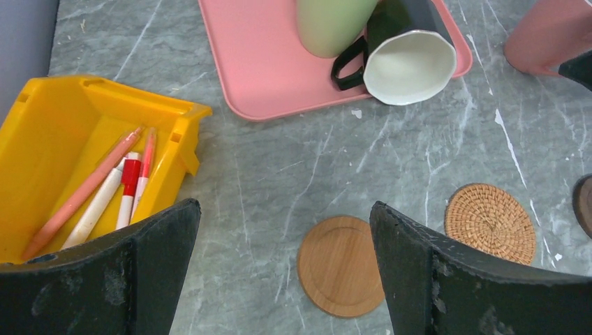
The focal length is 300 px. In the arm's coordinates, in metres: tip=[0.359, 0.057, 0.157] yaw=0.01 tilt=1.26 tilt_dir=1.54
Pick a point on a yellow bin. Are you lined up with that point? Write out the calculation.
Yellow bin: at (63, 139)
Spot straight below the gripper: (272, 243)
Gap right in the image ~ -0.183 m
Gap up in the image ~ 0.077 m
Image right, in the arm's axes = (cos(yaw), sin(yaw)) = (cos(0.01), sin(0.01)) = (1.000, 0.010)
Image up, in the arm's axes = (-sin(yaw), cos(yaw)) = (-0.010, 1.000)
Move = gap right * image right + gap up * image up = -0.183 * (1.000, 0.010) + 0.077 * (-0.010, 1.000) = (-0.184, 0.075) m
New position = tip + move = (0.359, 0.057) + (-0.184, 0.075) = (0.175, 0.132) m
Distance to move = sqrt((-0.184)**2 + 0.075**2) = 0.199 m
Lined up (within 0.02 m)? 0.199 >= 0.02, so no
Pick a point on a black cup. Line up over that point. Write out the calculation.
Black cup: at (405, 56)
Spot straight below the gripper: (272, 243)
Gap right in the image ~ 0.131 m
Gap up in the image ~ 0.187 m
Image right, in the arm's axes = (cos(yaw), sin(yaw)) = (cos(0.01), sin(0.01)) = (1.000, 0.010)
Image up, in the arm's axes = (-sin(yaw), cos(yaw)) = (-0.010, 1.000)
Move = gap right * image right + gap up * image up = 0.131 * (1.000, 0.010) + 0.187 * (-0.010, 1.000) = (0.129, 0.188) m
New position = tip + move = (0.359, 0.057) + (0.129, 0.188) = (0.488, 0.245) m
Distance to move = sqrt(0.129**2 + 0.188**2) = 0.228 m
Lined up before the move (within 0.02 m)? 0.228 >= 0.02, so no
